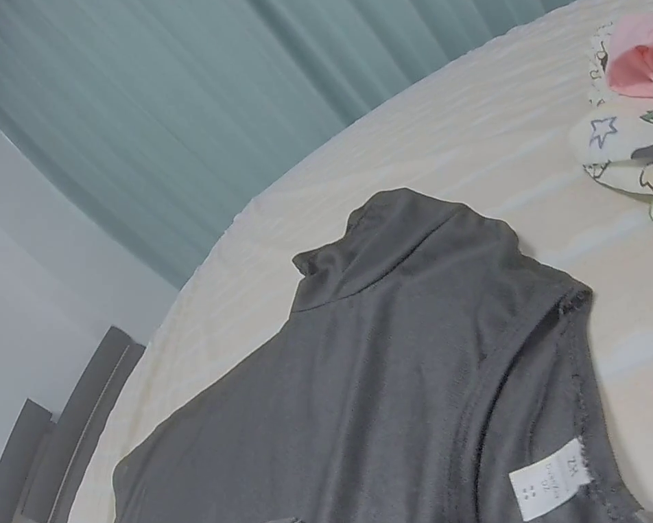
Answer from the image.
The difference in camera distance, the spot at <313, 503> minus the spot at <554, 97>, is -0.16 m.
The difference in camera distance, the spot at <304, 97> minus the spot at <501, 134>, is 1.24 m.
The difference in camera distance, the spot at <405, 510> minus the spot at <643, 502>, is 0.06 m.
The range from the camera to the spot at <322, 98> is 1.55 m.
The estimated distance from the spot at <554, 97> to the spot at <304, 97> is 1.39 m.
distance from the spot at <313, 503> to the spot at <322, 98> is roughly 1.60 m
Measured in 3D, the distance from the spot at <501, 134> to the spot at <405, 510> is 0.35 m.
